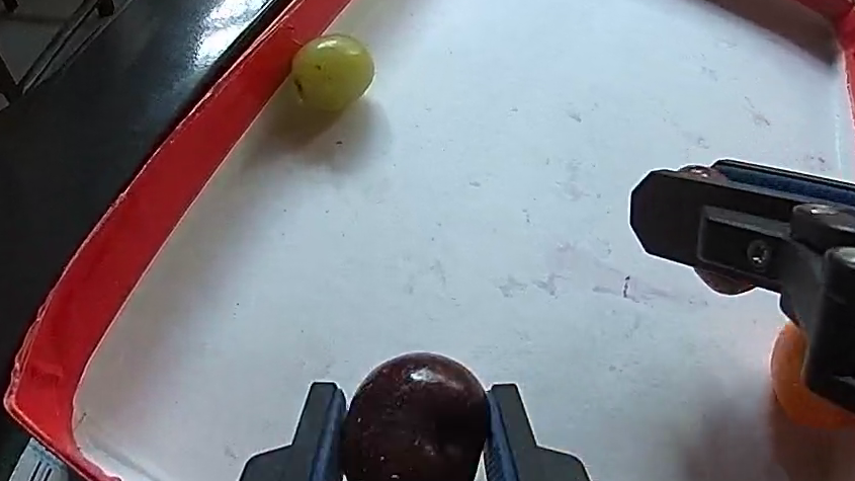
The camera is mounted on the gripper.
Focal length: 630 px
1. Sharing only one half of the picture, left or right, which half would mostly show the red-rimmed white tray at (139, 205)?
Left.
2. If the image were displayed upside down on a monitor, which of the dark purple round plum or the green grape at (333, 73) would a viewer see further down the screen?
The green grape.
